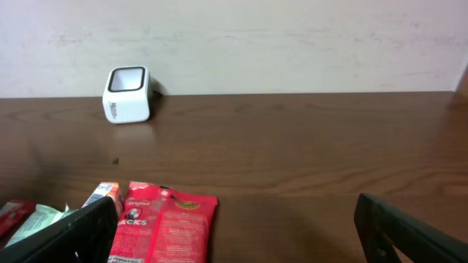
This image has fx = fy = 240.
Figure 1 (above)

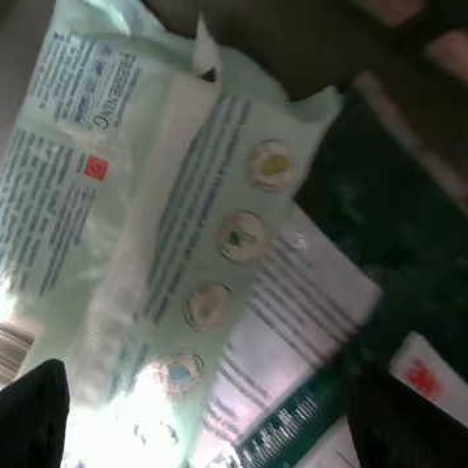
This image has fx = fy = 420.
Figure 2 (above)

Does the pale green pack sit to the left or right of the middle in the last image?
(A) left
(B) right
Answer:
A
